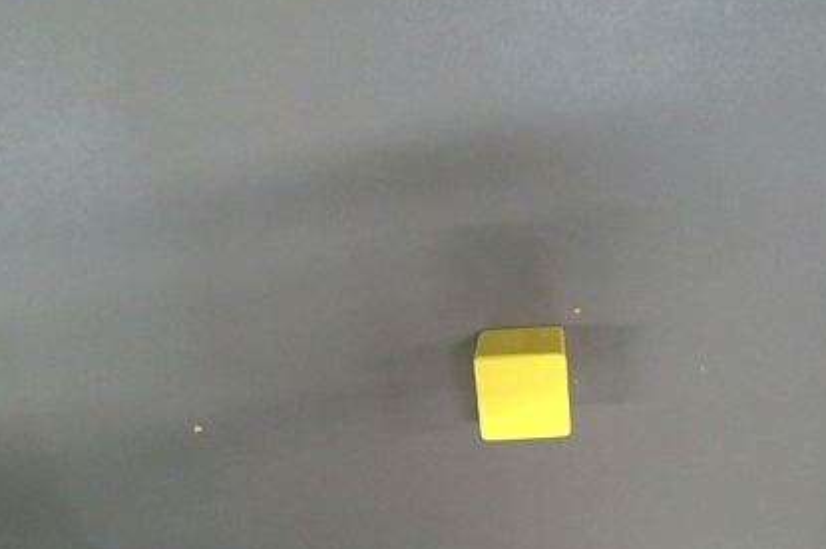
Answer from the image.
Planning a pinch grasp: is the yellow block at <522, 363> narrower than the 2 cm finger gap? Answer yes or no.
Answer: No.
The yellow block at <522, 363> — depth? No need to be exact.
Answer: The yellow block at <522, 363> has a depth from the camera of 16 in.
